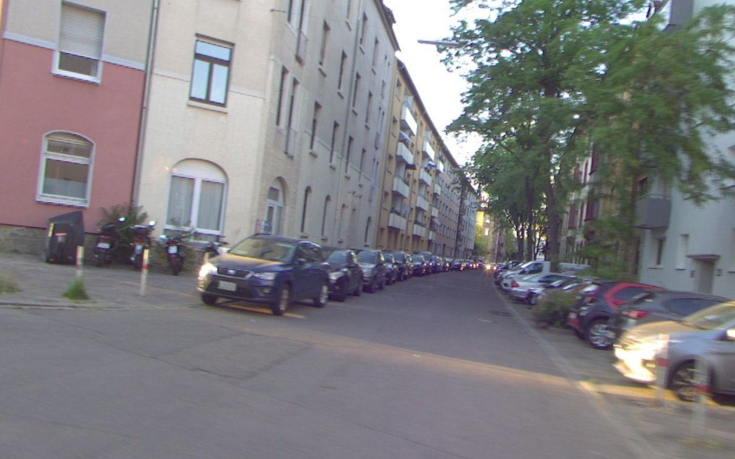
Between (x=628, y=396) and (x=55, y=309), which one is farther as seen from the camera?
(x=55, y=309)

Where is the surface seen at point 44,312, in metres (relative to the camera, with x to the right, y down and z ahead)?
(-5.02, 1.27, 10.07)

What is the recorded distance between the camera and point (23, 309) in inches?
395

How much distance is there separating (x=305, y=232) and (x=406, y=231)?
30.5 meters

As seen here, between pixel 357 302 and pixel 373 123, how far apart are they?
2339 cm

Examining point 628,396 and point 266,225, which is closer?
point 628,396

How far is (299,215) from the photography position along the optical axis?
85.2 ft

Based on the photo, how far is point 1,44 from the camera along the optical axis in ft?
58.9

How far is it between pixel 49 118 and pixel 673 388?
1745 centimetres

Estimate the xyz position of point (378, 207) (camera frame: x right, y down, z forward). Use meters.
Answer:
(0.90, -1.51, 44.81)

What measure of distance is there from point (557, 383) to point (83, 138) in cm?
1562

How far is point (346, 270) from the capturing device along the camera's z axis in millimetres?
17242

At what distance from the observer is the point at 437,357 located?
980cm

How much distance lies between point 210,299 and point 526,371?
6.58m

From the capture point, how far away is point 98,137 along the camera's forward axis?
18830 millimetres

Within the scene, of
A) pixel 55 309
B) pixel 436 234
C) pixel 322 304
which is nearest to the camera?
pixel 55 309

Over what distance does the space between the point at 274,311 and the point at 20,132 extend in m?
10.2

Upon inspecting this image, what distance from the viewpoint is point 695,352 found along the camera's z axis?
7.99 metres

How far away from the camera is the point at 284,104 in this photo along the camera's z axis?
22831 millimetres

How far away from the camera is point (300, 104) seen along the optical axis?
80.0 ft

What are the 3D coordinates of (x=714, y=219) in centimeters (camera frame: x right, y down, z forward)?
(1240, -34, 2071)

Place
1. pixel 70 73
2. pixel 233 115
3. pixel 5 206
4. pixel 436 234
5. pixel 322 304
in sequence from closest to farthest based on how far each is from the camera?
pixel 322 304 < pixel 5 206 < pixel 233 115 < pixel 70 73 < pixel 436 234

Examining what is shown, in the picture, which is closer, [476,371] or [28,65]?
[476,371]
